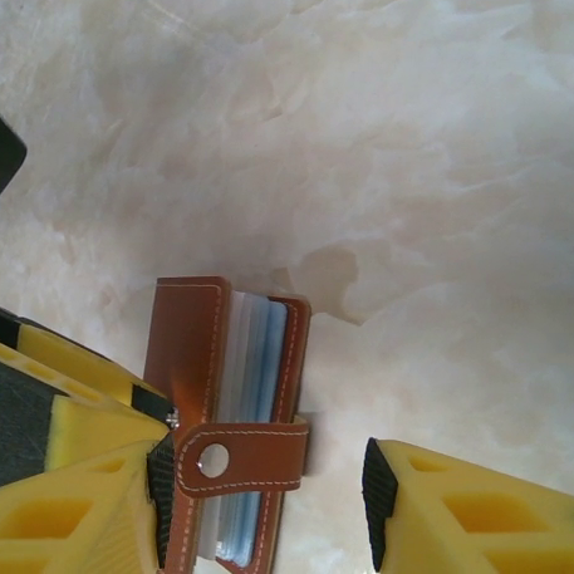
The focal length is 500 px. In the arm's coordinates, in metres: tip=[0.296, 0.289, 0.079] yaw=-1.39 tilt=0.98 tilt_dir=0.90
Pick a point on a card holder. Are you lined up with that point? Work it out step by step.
Card holder: at (191, 304)
Going straight down, the gripper lands at: (436, 438)
Gap right in the image: about -0.074 m
Gap up in the image: about 0.045 m
Image right, in the arm's axes = (cos(yaw), sin(yaw)) = (cos(-1.39), sin(-1.39)) = (0.180, -0.984)
Image up, in the arm's axes = (-sin(yaw), cos(yaw)) = (0.984, 0.180)
Move = gap right * image right + gap up * image up = -0.074 * (0.180, -0.984) + 0.045 * (0.984, 0.180) = (0.031, 0.081) m
New position = tip + move = (0.296, 0.289) + (0.031, 0.081) = (0.327, 0.370) m
Length of the move = sqrt(0.031^2 + 0.081^2) = 0.087 m
Lined up (within 0.02 m)? 0.087 >= 0.02, so no
